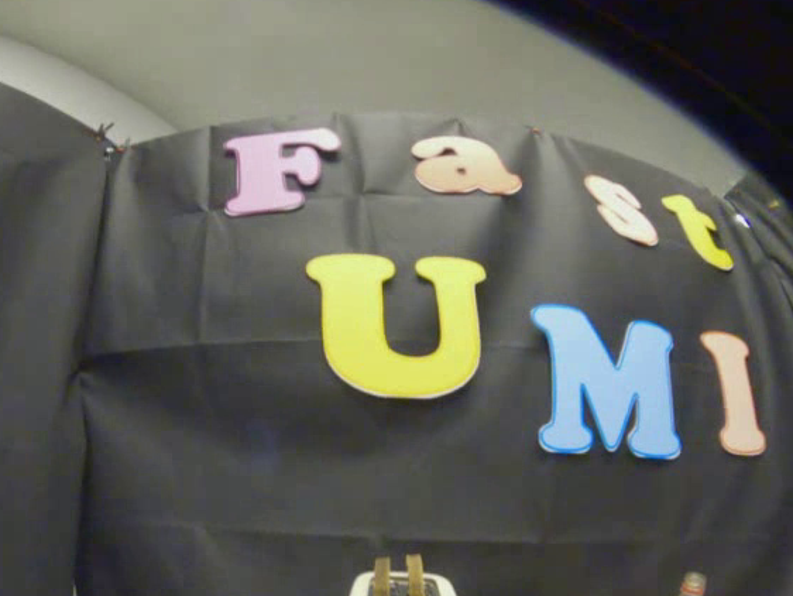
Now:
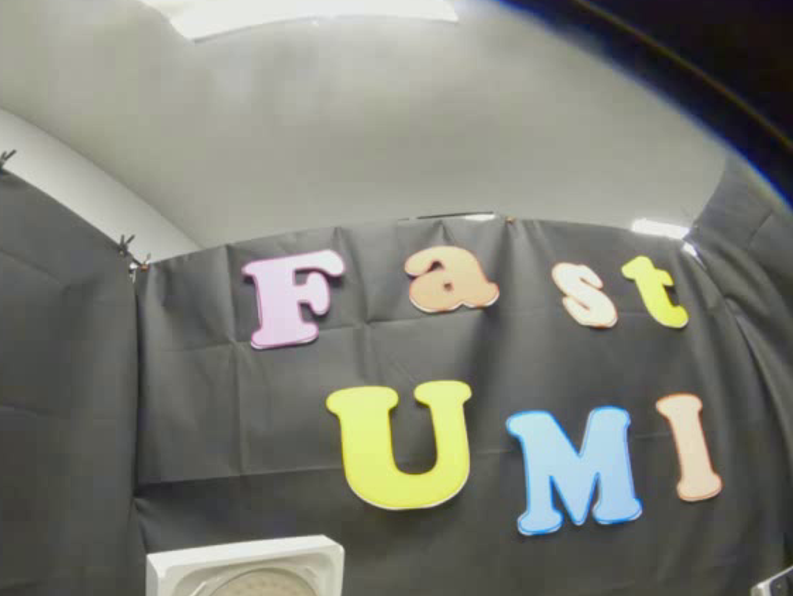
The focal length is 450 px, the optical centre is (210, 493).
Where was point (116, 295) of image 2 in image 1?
[83, 174]
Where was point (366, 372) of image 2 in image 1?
[358, 243]
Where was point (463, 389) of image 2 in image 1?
[476, 269]
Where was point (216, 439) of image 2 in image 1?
[177, 311]
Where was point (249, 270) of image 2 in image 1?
[231, 145]
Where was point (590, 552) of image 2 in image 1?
[619, 490]
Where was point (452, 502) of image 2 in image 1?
[455, 396]
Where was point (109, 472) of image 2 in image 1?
[51, 347]
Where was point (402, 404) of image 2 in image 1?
[400, 277]
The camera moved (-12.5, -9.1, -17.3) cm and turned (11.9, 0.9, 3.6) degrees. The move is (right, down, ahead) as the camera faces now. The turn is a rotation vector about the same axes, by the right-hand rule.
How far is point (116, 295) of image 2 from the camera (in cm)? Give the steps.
Same point in image 1: (83, 174)
Lens distortion: too large to triangulate
Depth ≈ 125.1 cm
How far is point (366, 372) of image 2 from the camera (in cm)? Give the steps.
Same point in image 1: (358, 243)
Lens distortion: too large to triangulate
Depth ≈ 101.5 cm
